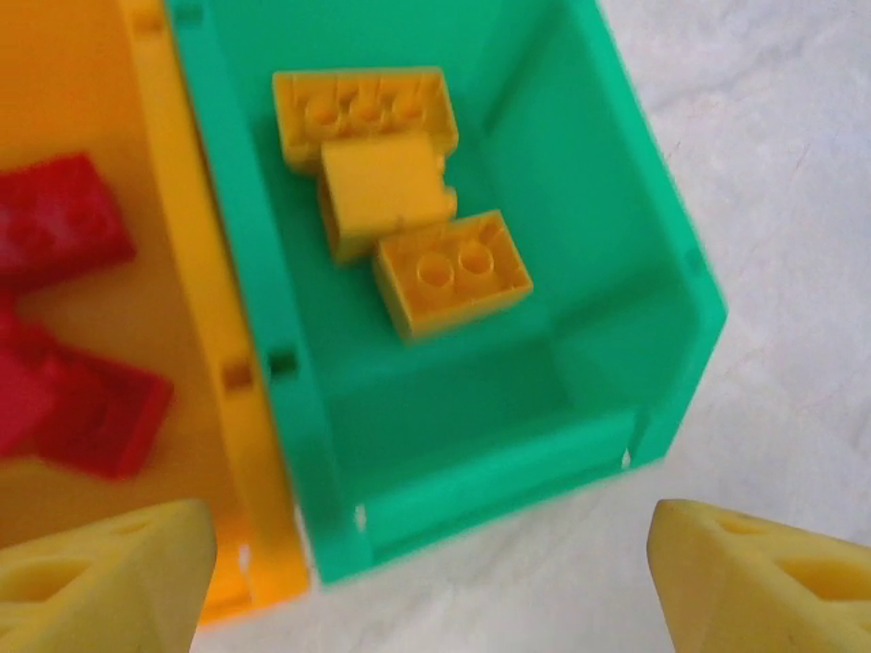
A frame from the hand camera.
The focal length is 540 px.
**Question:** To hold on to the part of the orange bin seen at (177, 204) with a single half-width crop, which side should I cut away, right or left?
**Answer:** Right.

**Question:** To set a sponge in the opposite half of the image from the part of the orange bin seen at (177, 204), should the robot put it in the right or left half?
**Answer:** Right.

